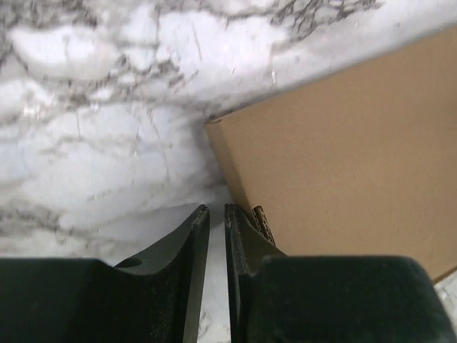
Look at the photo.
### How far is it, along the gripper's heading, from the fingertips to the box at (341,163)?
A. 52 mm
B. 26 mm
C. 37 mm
B

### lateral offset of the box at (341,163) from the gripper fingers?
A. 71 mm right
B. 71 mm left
A

